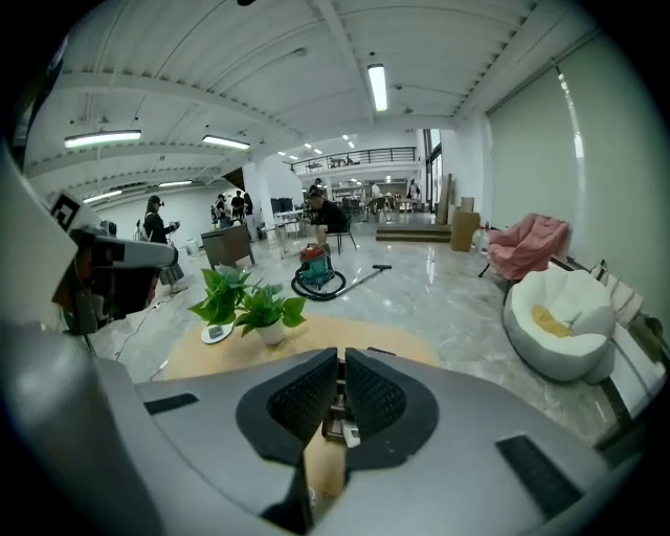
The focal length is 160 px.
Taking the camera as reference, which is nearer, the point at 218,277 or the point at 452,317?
the point at 218,277

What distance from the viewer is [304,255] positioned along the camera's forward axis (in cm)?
165.9

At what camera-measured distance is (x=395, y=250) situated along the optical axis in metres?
2.668

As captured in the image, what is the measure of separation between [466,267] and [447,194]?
7.573ft

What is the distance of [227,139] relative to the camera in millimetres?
2224

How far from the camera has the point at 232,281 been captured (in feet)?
1.217

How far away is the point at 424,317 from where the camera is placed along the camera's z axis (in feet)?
3.731

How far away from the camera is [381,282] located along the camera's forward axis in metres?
1.719

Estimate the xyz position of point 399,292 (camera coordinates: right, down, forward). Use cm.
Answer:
(61.8, 22.9, 150.4)

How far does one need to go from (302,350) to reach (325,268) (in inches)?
51.97

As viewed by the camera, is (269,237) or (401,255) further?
(269,237)

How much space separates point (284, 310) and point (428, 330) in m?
1.040

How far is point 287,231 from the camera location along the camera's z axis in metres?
4.290

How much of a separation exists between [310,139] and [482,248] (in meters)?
4.418

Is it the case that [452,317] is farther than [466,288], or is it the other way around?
[466,288]

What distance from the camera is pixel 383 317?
1210mm

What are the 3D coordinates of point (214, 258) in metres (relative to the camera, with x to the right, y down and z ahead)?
(-2.168, -0.203, 2.377)

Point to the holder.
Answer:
(337, 418)
